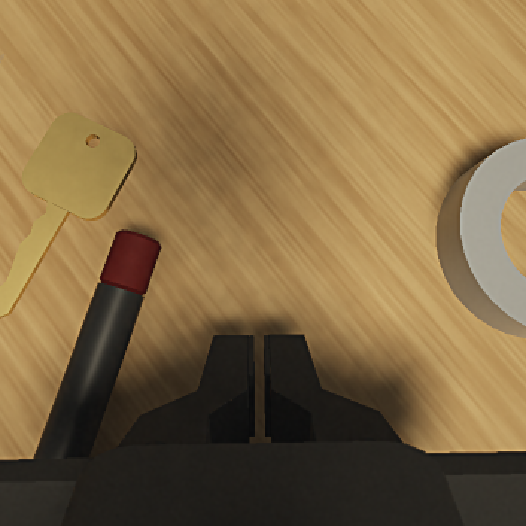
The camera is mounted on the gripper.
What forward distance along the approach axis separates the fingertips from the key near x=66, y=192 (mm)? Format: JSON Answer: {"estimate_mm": 32}
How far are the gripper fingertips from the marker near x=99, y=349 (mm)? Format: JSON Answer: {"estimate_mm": 40}
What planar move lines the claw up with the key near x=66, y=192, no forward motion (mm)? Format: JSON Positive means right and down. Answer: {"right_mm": -54, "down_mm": -34}
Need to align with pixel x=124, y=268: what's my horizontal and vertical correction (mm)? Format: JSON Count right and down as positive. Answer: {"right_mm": -34, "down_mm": -20}
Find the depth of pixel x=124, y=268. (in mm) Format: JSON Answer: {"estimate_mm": 155}
